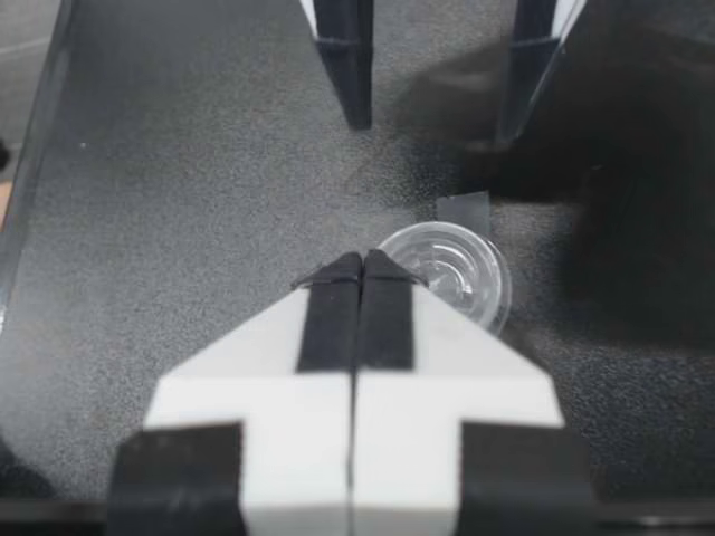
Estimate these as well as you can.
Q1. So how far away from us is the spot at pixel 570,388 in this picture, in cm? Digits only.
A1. 21.3

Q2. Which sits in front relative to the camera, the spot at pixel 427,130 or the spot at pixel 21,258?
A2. spot at pixel 427,130

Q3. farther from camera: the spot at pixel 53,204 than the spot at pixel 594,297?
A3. Yes

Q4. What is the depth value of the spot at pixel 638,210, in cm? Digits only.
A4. 22.8

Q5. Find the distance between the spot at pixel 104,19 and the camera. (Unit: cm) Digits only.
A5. 36.7

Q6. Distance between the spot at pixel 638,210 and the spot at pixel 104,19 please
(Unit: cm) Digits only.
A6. 28.3

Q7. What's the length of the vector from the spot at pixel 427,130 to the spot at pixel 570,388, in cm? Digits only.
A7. 11.1

